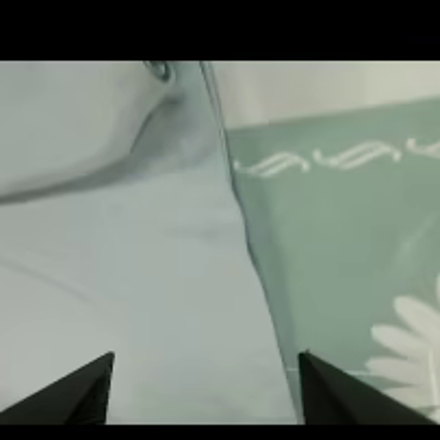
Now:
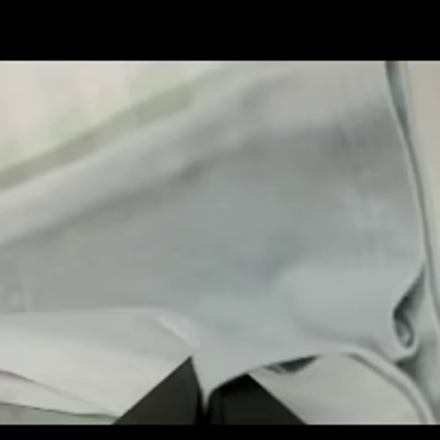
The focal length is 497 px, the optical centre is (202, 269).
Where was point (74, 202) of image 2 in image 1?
out of view
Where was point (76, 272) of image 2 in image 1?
out of view
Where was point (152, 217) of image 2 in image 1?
out of view
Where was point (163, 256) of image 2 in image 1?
out of view
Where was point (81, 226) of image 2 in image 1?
out of view
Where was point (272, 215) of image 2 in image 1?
out of view
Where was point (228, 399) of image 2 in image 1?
on the gripper
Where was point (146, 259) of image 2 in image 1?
out of view
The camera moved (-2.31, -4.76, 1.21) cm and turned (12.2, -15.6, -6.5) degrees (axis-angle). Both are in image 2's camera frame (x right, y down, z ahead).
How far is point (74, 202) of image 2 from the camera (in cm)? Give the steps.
In image 1: out of view, so can't triangulate
Depth by eye ≈ 32.5 cm
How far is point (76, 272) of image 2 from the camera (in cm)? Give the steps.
In image 1: out of view, so can't triangulate
Depth by eye ≈ 34.0 cm
